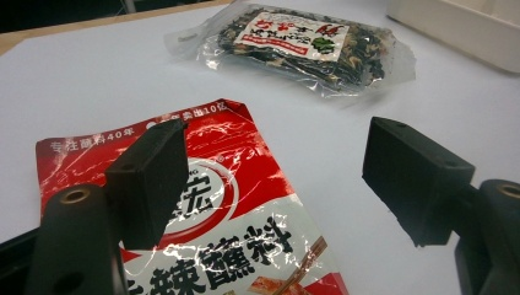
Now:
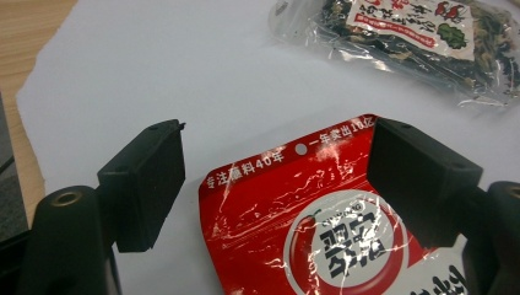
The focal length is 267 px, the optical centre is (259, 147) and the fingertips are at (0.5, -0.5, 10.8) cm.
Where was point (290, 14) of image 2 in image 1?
[195, 41]
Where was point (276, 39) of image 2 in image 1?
[176, 58]
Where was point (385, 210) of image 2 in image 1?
[221, 174]
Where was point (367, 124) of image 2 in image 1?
[220, 108]
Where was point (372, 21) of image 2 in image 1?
[256, 39]
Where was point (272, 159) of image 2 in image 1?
[123, 133]
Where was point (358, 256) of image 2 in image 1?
[184, 210]
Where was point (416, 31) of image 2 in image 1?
[293, 44]
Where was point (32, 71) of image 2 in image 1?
out of view
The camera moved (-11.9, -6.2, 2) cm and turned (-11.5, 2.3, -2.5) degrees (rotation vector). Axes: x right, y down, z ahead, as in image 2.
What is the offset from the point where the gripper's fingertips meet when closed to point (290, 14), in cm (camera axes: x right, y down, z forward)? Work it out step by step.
Same point in image 1: (195, 41)
Lens distortion: small
Corrected for the turn = (195, 41) rotated by (11.5, -2.3, 2.5) degrees = (182, -33)
Parallax in x = 182 - 290 = -108 px
Pixels from centre = 182 - 259 = -77 px
Depth = (focal length × move right - pixels from centre × move ahead) / parallax = (267 × (-11.9) - (-77) × 2) / (-108) = (-3177.3 - (-154)) / (-108) = -3023.3 / (-108) = 28.0 cm
Right of the camera ≈ 3.2 cm
Down from the camera ≈ -14.1 cm
Offset = (right, down, depth) - fingertips = (3.2, -14.1, 28.0) - (0.5, -0.5, 10.8) = (2.7, -13.6, 17.2) cm
Between the fingers? no
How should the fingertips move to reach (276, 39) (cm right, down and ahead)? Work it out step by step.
Same point in image 1: (176, 58)
Lens distortion: small
Corrected for the turn = (176, 58) rotated by (11.5, -2.3, 2.5) degrees = (161, -13)
Parallax in x = 161 - 276 = -115 px
Pixels from centre = 161 - 259 = -98 px
Depth = (focal length × move right - pixels from centre × move ahead) / parallax = (267 × (-11.9) - (-98) × 2) / (-115) = (-3177.3 - (-196)) / (-115) = -2981.3 / (-115) = 25.9 cm
Right of the camera = (x - centre x) × depth / focal length = (276 - 259) × 25.9 / 267 = 1.6 cm
Down from the camera = (y - centre y) × depth / focal length = (39 - 147) × 25.9 / 267 = -10.5 cm
Offset = (right, down, depth) - fingertips = (1.6, -10.5, 25.9) - (0.5, -0.5, 10.8) = (1.1, -10.0, 15.1) cm
Between the fingers? no
